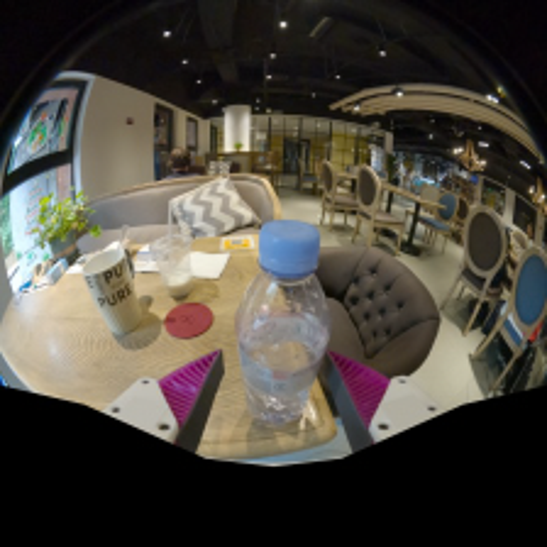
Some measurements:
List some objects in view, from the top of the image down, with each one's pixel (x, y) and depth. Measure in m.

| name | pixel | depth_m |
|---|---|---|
| wooden upholstered chair | [311, 179] | 5.799 |
| wooden upholstered chair | [367, 181] | 1.985 |
| wooden upholstered chair | [335, 201] | 2.696 |
| gray chevron pillow | [216, 208] | 1.239 |
| gray sofa | [142, 208] | 1.367 |
| wooden upholstered chair | [440, 223] | 2.289 |
| clear plastic cup | [172, 255] | 0.351 |
| white paper | [142, 262] | 0.514 |
| white paper | [206, 264] | 0.514 |
| white paper cup | [108, 274] | 0.242 |
| brown tufted armchair | [384, 318] | 0.589 |
| red round coaster | [186, 321] | 0.342 |

